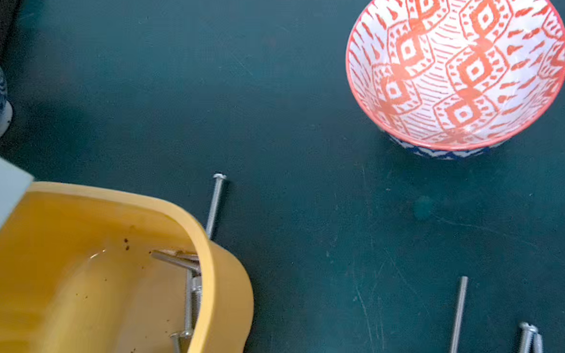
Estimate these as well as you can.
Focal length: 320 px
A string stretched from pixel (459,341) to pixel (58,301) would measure 26 centimetres.
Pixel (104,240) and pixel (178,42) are 18 centimetres apart.
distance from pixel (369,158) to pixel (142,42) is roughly 25 centimetres
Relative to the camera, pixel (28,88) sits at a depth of 38 centimetres.
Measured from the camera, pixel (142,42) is 35 centimetres away.
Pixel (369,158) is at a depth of 22 centimetres.
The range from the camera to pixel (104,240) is 26 centimetres.
